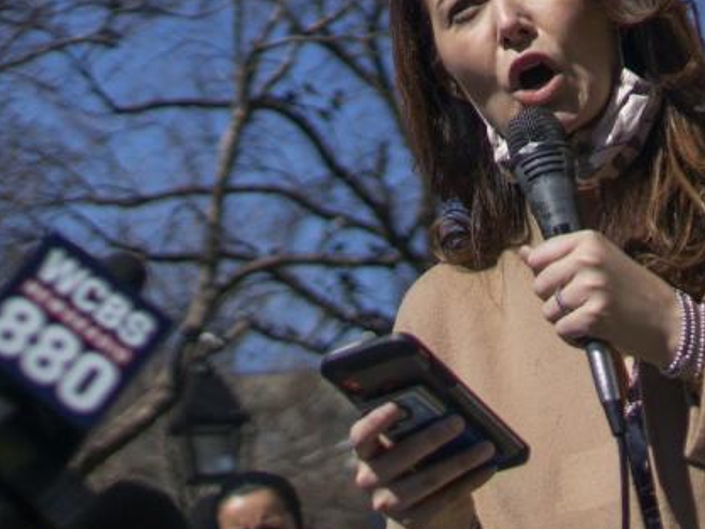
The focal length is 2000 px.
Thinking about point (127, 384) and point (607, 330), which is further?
point (607, 330)

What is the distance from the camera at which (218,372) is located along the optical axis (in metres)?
15.6

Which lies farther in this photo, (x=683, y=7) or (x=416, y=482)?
(x=683, y=7)

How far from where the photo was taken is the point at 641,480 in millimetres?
2491

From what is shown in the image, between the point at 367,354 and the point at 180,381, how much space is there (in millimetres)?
11706

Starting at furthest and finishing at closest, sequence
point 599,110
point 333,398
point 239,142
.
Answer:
point 333,398 > point 239,142 > point 599,110

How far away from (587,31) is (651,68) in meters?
0.12

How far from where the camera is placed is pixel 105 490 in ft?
5.91

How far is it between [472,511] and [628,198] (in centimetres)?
50

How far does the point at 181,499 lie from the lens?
16799 millimetres

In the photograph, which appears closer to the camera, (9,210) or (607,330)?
(607,330)

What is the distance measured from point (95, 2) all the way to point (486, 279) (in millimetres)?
9933

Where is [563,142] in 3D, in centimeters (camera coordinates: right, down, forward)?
(27, -15, 251)

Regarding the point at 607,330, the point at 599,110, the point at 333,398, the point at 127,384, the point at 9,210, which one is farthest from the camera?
the point at 333,398

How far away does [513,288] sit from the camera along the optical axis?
9.10ft

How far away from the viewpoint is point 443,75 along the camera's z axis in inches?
118

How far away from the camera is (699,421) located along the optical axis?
2.27 meters

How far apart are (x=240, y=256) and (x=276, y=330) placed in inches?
35.1

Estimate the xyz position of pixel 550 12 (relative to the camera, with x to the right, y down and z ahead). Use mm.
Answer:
(270, -344, 2716)

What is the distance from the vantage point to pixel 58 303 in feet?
5.37

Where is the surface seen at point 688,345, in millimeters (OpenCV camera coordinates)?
(388, 94, 2292)

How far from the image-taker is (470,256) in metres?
2.85

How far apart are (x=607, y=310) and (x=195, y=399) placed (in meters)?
12.4
